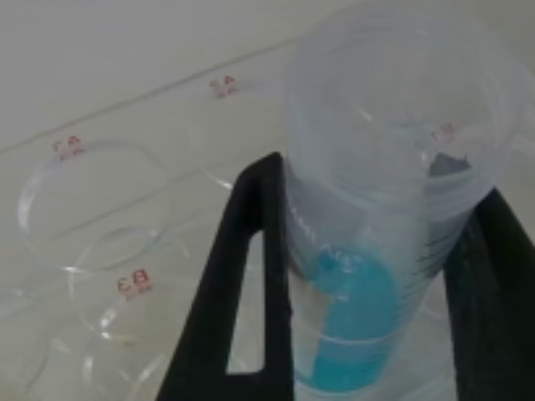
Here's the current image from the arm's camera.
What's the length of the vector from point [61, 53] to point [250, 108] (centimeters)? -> 7.9
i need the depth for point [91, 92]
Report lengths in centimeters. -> 24.4
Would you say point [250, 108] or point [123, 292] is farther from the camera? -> point [250, 108]
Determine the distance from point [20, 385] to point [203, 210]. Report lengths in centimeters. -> 7.5
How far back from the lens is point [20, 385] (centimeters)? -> 18.4
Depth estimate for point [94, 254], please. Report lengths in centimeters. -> 20.8
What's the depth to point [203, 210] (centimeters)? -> 21.7
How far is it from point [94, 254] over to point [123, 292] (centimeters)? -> 1.7
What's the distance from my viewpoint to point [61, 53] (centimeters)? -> 25.4
